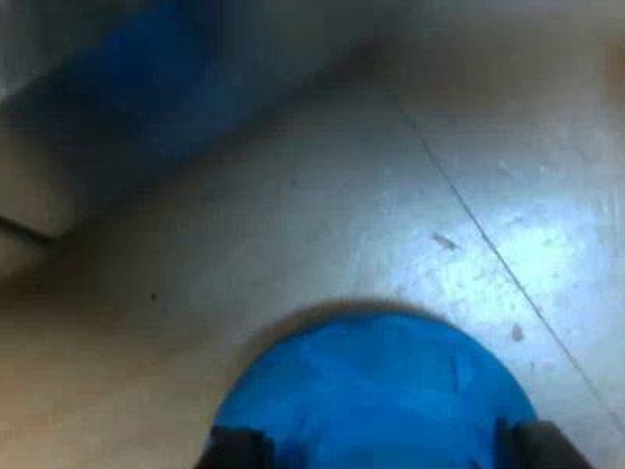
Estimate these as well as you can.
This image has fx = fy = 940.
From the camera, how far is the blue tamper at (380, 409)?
Estimated at 0.114 m.
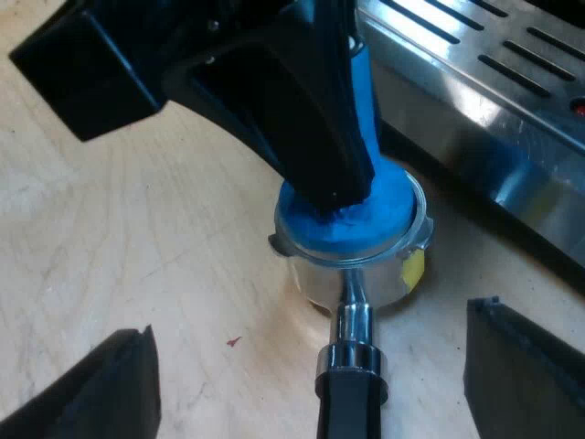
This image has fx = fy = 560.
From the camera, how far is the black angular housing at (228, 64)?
Estimated at 0.151 m.
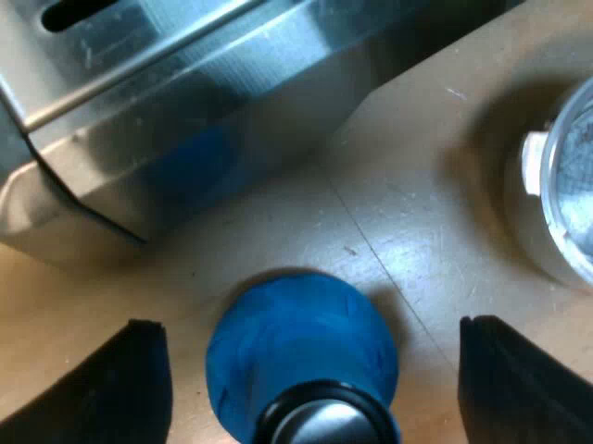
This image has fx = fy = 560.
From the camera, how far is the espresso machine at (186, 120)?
Estimated at 0.104 m.
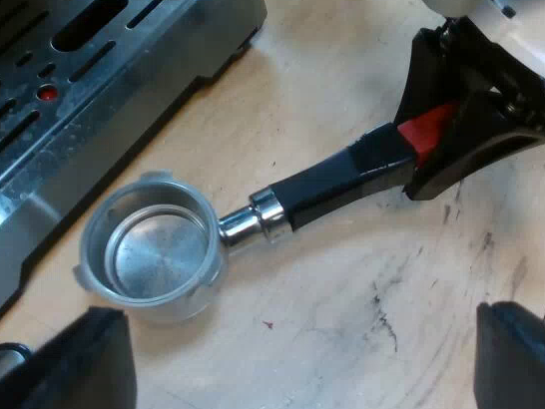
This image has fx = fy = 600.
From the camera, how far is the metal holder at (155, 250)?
Estimated at 0.313 m.
